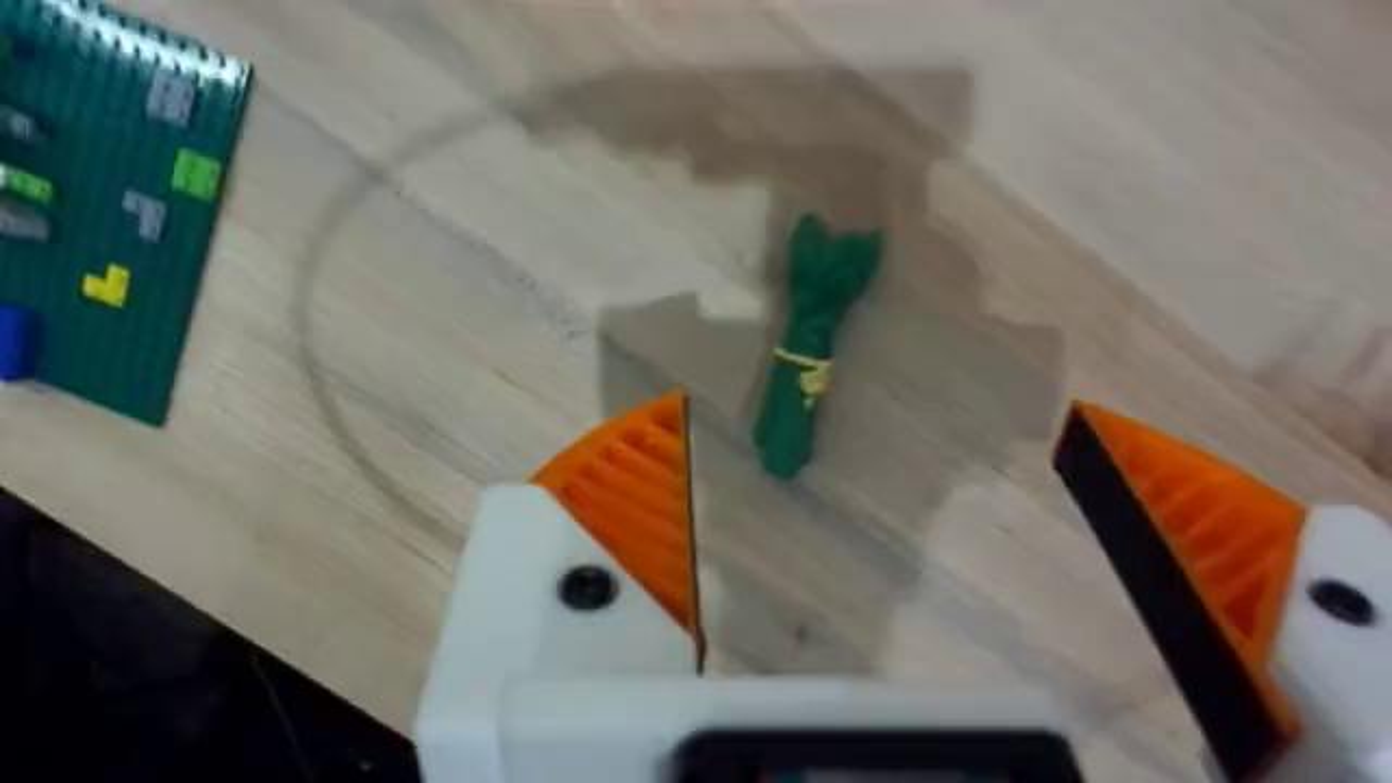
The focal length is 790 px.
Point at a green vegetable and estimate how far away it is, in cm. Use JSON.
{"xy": [810, 342], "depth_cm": 30.3}
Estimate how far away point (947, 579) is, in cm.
34.4
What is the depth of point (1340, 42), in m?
0.29
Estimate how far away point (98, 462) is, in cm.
35.7
